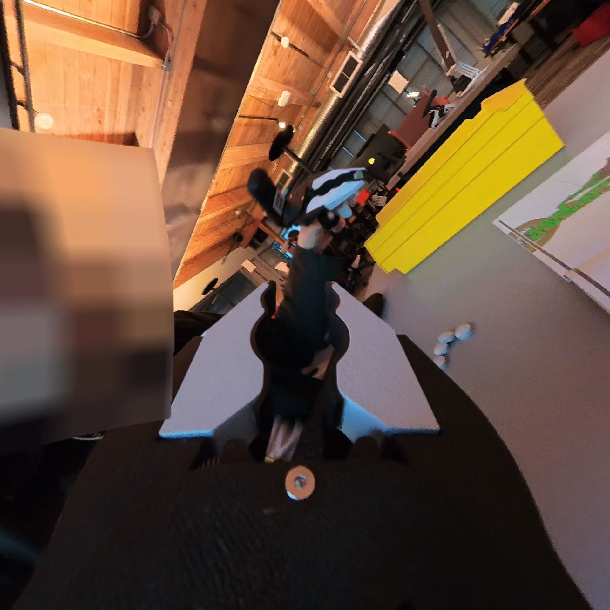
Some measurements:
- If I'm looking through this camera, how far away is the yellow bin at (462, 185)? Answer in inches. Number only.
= 15.1
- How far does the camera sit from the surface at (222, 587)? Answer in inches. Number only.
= 1.5
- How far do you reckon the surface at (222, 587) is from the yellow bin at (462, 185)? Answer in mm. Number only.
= 481
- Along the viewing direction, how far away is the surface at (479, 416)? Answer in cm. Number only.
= 6.6
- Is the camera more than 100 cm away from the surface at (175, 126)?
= yes
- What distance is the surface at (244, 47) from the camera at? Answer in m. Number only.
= 2.583
